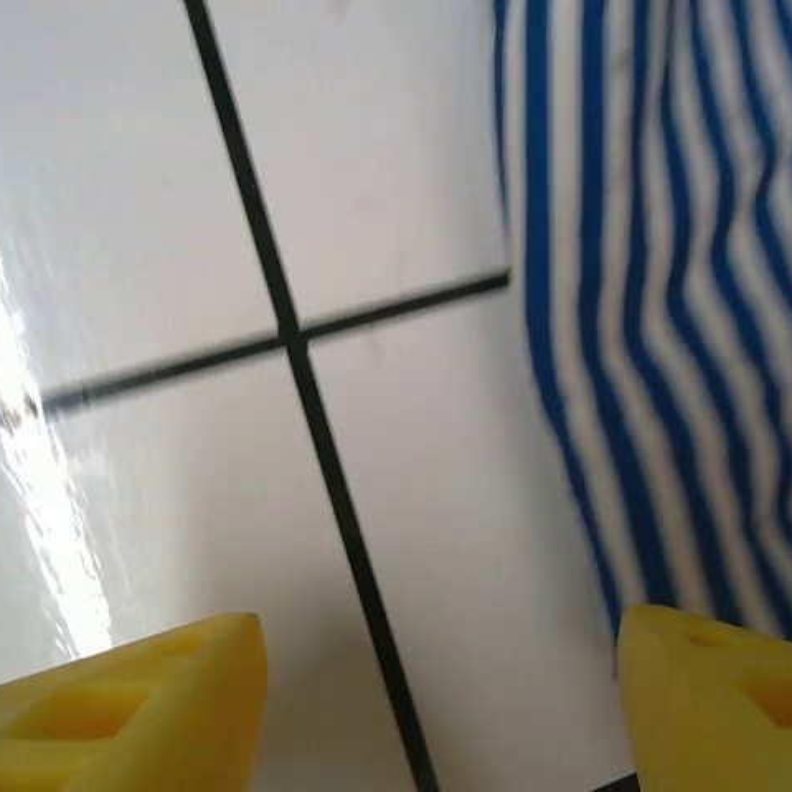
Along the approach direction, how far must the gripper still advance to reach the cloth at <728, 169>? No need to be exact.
7 cm in the pointing direction.
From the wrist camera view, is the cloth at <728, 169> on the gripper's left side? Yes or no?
No
